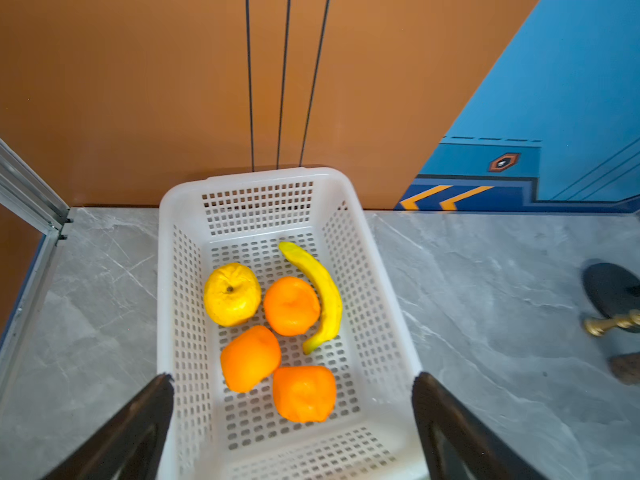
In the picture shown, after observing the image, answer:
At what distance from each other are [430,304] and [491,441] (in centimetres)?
41.9

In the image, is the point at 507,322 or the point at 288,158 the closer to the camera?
the point at 288,158

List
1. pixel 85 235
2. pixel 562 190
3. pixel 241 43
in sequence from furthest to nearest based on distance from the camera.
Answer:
1. pixel 562 190
2. pixel 85 235
3. pixel 241 43

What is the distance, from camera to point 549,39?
0.311 metres

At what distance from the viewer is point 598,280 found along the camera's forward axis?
1.736ft

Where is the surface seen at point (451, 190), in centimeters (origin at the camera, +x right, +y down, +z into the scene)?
(24.0, -8.7, 52.6)

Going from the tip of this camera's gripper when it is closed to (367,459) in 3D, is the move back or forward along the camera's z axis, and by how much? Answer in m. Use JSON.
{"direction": "forward", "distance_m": 0.185}

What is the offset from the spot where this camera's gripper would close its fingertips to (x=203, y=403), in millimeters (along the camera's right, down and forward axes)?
(-127, 127, 206)

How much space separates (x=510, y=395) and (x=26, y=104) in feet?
2.364

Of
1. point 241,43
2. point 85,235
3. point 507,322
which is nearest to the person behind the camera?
point 241,43

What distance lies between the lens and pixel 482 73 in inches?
13.02

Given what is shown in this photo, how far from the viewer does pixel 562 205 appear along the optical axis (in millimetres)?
621

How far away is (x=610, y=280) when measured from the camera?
0.531 meters

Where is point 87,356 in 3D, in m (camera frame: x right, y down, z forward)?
(-0.306, 0.143, 0.327)

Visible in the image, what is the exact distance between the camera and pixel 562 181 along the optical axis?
1.793ft

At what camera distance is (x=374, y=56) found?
29.3 cm

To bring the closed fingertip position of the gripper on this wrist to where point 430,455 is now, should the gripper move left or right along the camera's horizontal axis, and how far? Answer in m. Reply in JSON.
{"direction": "right", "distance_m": 0.043}

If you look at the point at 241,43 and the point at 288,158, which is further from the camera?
the point at 288,158

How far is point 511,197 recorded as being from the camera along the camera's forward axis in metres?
0.572

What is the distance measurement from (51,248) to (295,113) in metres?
0.433

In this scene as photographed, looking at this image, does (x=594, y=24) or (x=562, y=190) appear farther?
(x=562, y=190)

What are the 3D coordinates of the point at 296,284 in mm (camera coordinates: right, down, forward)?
(-35, 56, 364)

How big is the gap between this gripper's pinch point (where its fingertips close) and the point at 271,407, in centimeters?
30.0

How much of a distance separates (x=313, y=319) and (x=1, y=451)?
381mm

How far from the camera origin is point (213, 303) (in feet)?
1.049

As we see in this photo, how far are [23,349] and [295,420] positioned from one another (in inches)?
14.21

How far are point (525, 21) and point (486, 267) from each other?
0.349m
